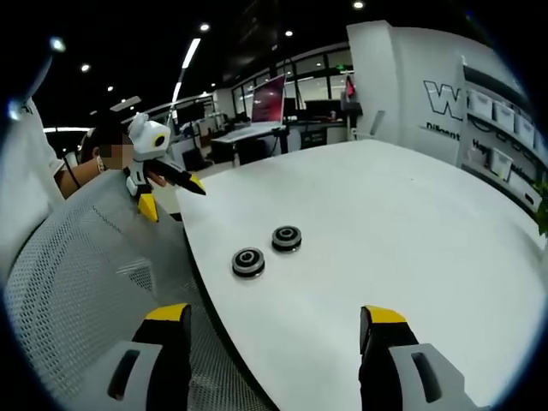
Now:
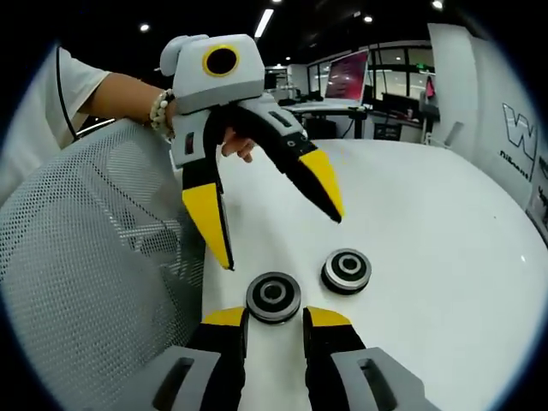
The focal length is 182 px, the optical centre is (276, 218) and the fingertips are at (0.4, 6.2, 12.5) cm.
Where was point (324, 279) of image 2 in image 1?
[273, 245]
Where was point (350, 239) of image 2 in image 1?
[285, 221]
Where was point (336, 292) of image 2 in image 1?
[283, 250]
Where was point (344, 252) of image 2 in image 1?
[282, 228]
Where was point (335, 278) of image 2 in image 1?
[279, 242]
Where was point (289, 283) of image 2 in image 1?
[256, 252]
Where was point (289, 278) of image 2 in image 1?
[254, 248]
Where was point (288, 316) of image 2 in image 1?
[259, 267]
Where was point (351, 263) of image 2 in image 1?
[287, 232]
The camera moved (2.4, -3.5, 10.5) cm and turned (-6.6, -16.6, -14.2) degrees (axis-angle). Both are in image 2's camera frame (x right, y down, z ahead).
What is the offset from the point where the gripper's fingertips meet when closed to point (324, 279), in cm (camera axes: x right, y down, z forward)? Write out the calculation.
Same point in image 1: (273, 245)
Lens distortion: small
Without the rotation = (273, 245) rotated by (6.6, 16.6, 14.2) degrees = (322, 230)
Shift in y = 230 - 279 = -49 px
Pixels from centre = 230 - 218 = 12 px
Depth = (focal length * move down - pixels from centre * move ahead) / shift = (182 * (-3.5) - 12 * 10.5) / (-49) = (-637 - 126) / (-49) = -763 / (-49) = 15.6 cm
Right of the camera ~ 4.4 cm
Down from the camera ~ 5.6 cm
Offset = (right, down, depth) - fingertips = (4.4, 5.6, 15.6) - (0.4, 6.2, 12.5) = (4.0, -0.6, 3.1) cm
Would closing now pinch that exact spot? no
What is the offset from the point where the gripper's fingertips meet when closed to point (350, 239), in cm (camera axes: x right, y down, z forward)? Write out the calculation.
Same point in image 1: (285, 221)
Lens distortion: small
Without the rotation = (285, 221) rotated by (6.6, 16.6, 14.2) degrees = (341, 209)
Shift in y = 209 - 239 = -30 px
Pixels from centre = 209 - 218 = -9 px
Depth = (focal length * move down - pixels from centre * move ahead) / shift = (182 * (-3.5) - (-9) * 10.5) / (-30) = (-637 - (-94.5)) / (-30) = -542.5 / (-30) = 18.1 cm
Right of the camera ~ 7.9 cm
Down from the camera ~ 2.2 cm
Offset = (right, down, depth) - fingertips = (7.9, 2.2, 18.1) - (0.4, 6.2, 12.5) = (7.5, -4.0, 5.6) cm
Would closing now pinch that exact spot? no
